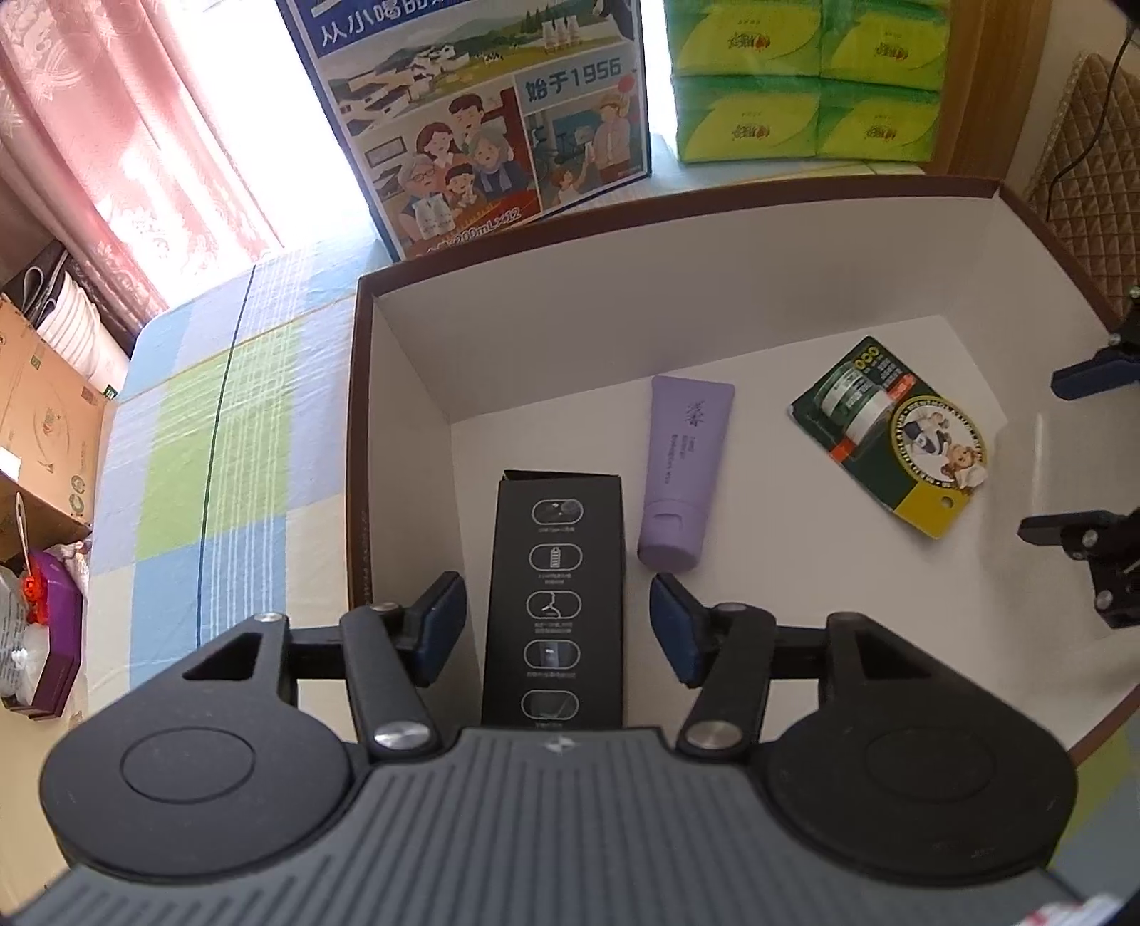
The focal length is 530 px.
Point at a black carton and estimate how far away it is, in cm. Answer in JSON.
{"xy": [556, 599], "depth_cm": 16.4}
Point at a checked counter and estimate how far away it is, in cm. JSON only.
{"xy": [214, 428], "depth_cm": 33.5}
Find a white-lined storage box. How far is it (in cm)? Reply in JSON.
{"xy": [713, 236], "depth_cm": 21.4}
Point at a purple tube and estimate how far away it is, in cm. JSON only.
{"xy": [685, 464], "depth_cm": 24.4}
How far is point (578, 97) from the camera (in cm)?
30.9
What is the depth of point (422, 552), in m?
0.200
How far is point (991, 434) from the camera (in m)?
0.240
